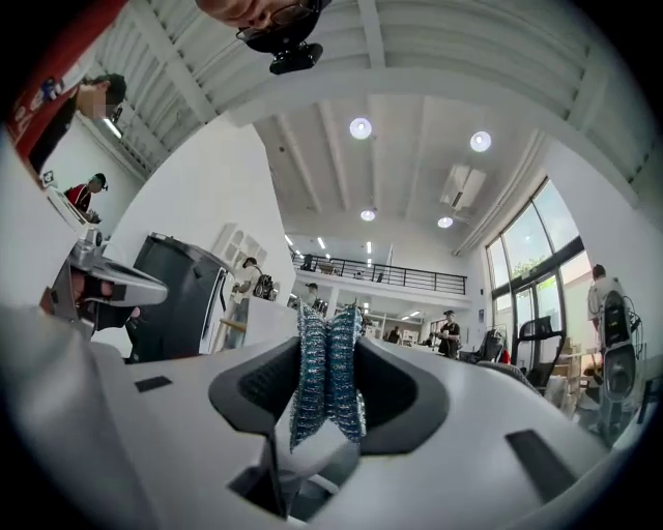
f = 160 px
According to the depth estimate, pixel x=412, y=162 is 4.22m from the camera.
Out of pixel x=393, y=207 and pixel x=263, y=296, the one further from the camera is pixel x=393, y=207.
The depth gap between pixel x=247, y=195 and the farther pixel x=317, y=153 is 2.46m.
